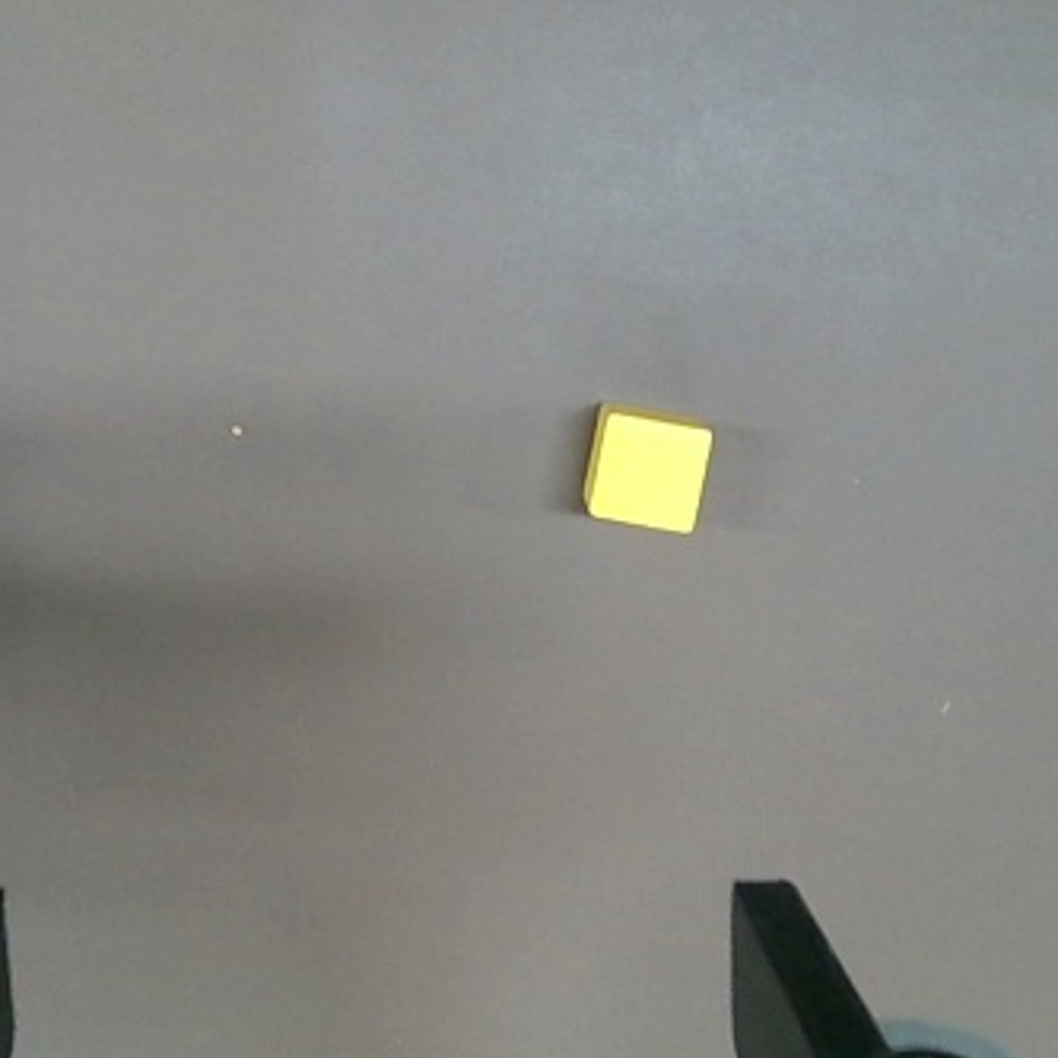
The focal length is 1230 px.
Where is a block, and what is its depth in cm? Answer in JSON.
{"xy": [652, 468], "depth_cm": 57.3}
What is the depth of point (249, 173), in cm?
60.3
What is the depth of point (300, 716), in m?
0.648
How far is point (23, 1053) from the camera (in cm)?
68.6
